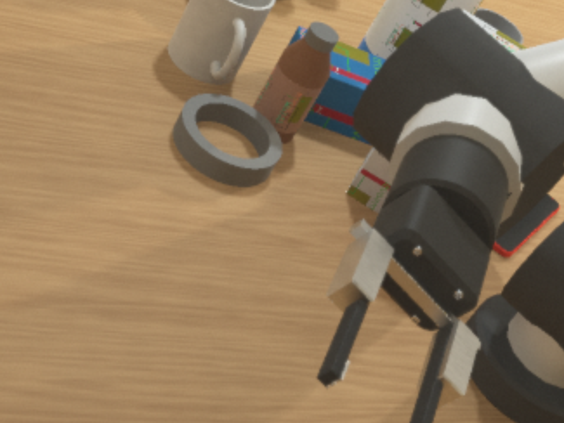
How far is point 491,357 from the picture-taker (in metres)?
1.044

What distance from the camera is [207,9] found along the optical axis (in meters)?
1.167

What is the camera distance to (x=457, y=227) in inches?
26.97

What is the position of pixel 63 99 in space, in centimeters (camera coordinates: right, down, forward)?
(-19.8, -10.1, 109.4)

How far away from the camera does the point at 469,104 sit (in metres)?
0.753

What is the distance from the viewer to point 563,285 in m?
0.998

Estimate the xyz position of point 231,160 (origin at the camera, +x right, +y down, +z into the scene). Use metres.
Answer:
(-0.046, -0.046, 1.098)

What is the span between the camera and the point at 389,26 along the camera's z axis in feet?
4.253

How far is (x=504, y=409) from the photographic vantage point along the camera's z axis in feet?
3.423

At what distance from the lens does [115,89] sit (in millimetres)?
1139

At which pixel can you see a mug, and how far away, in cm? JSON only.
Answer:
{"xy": [221, 23], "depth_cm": 116.8}
